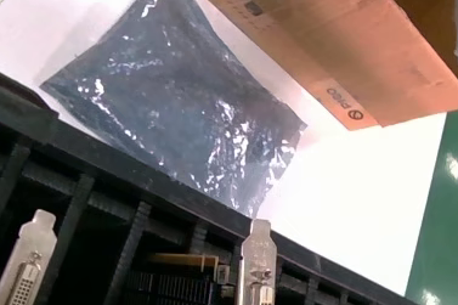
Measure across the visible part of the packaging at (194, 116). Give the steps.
Actual span ≈ 22.8 cm
Edges: (111, 30), (267, 191)
Apparent span = √((267 − 111)² + (191 − 30)²) = 224 px
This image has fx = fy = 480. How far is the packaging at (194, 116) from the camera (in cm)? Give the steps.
Depth = focal length × actual span ÷ apparent span = 480 × 22.8 ÷ 224 = 48.9 cm
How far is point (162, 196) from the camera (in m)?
0.270
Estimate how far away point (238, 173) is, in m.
0.492
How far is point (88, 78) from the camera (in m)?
0.406
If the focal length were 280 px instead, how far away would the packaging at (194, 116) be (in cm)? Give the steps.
Depth = focal length × actual span ÷ apparent span = 280 × 22.8 ÷ 224 = 28.5 cm
